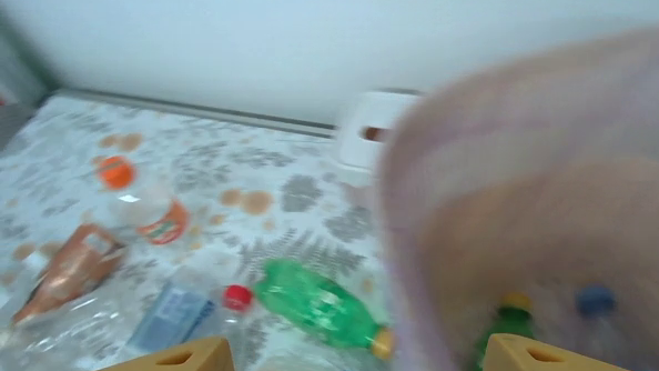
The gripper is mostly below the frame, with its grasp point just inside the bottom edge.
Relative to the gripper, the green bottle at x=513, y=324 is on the right.
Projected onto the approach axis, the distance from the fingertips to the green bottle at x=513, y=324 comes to 24 centimetres.
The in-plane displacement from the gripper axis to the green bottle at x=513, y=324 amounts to 14 centimetres right and 21 centimetres down.
